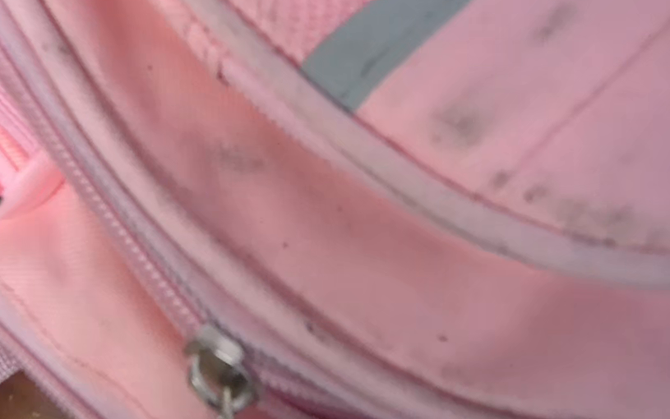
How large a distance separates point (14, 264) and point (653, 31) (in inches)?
4.77

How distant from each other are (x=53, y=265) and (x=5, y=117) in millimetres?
34

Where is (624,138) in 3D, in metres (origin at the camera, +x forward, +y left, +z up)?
(0.091, -0.039, 0.010)

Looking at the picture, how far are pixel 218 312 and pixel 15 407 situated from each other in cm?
13.9

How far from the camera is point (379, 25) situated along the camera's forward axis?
0.09 meters

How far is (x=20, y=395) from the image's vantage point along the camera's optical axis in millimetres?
183

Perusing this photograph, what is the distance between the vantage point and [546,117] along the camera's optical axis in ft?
0.29

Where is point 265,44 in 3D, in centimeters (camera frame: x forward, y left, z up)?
(8.8, 1.1, 2.5)

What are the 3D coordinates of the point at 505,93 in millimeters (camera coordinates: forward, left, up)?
(89, -24, 16)

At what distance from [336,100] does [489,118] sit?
22 millimetres

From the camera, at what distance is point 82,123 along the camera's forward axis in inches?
3.41

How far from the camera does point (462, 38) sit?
8.9 cm

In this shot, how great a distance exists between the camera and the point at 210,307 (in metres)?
0.09

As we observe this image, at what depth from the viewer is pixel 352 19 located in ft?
0.29

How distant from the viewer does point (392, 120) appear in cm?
8.8

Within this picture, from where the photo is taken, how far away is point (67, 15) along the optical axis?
8.5 cm
